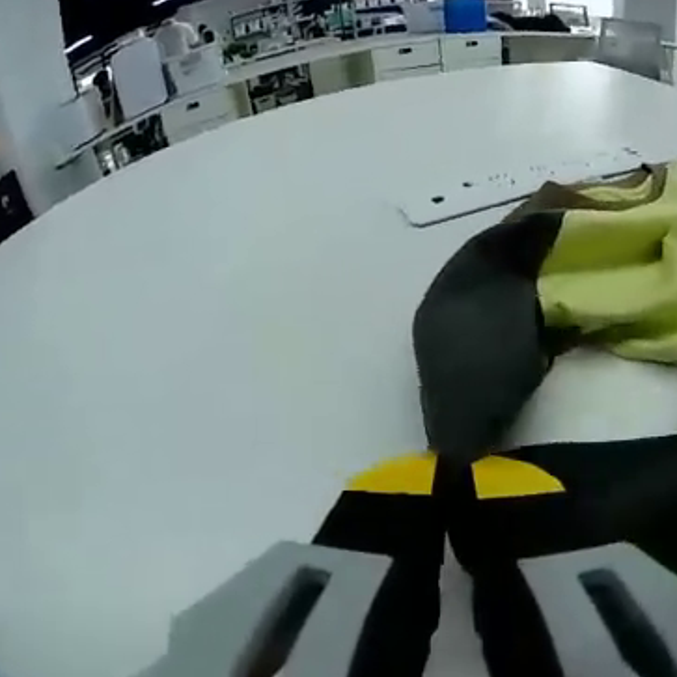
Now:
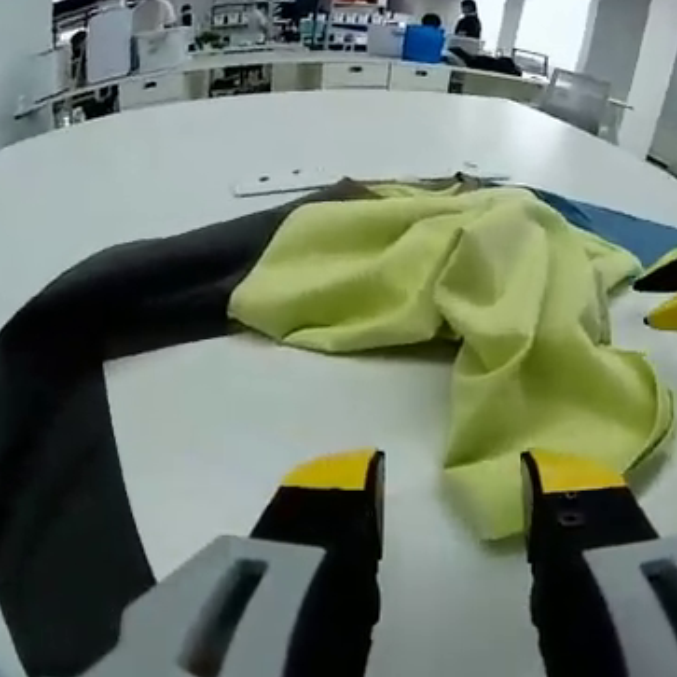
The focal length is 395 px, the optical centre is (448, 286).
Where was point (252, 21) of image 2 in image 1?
[274, 24]
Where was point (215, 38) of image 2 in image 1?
[242, 48]
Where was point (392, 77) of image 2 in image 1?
[443, 53]
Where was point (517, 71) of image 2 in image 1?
[565, 28]
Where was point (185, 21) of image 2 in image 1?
[207, 38]
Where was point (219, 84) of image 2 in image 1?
[258, 91]
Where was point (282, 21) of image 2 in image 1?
[305, 18]
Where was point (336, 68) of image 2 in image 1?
[385, 53]
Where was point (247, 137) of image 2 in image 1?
[366, 146]
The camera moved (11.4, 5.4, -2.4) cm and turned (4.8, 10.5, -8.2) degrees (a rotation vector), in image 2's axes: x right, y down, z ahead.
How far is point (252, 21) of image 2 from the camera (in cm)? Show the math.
Match in image 1: (274, 24)
Lens distortion: too large to triangulate
Depth by eye ≈ 449.1 cm
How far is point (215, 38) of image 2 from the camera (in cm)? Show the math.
Match in image 1: (242, 48)
Lens distortion: too large to triangulate
Depth by eye ≈ 352.1 cm
